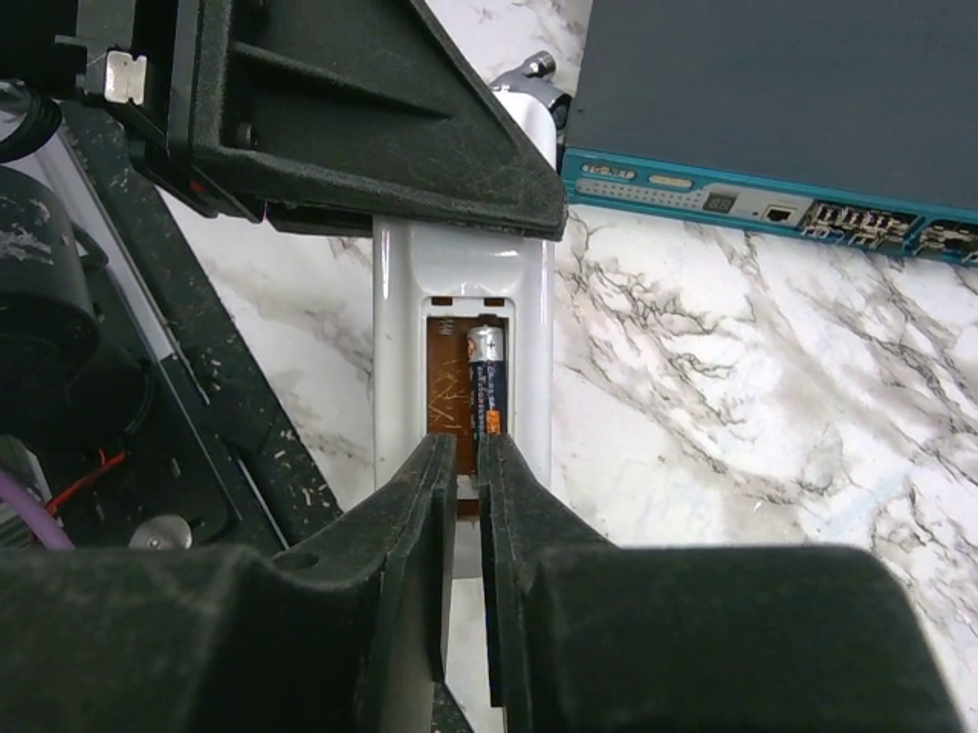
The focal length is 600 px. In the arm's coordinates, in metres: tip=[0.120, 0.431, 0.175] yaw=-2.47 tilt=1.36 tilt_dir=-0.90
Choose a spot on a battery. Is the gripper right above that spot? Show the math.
Battery: at (486, 347)
Going straight down, the gripper lands at: (470, 461)
Offset right in the picture: about 0.004 m
Offset up in the picture: about 0.026 m
Picture right, in the arm's axes = (cos(yaw), sin(yaw)) = (cos(-2.47), sin(-2.47)) = (-0.783, -0.622)
Picture up, in the arm's axes = (-sin(yaw), cos(yaw)) = (0.622, -0.783)
Move = offset right * picture right + offset up * picture up = 0.004 * (-0.783, -0.622) + 0.026 * (0.622, -0.783) = (0.013, -0.023) m
Target = tip + move = (0.120, 0.431) + (0.013, -0.023) = (0.133, 0.408) m
Length of the move = sqrt(0.013^2 + (-0.023)^2) = 0.026 m
Lined up (within 0.02 m)? 0.026 >= 0.02, so no
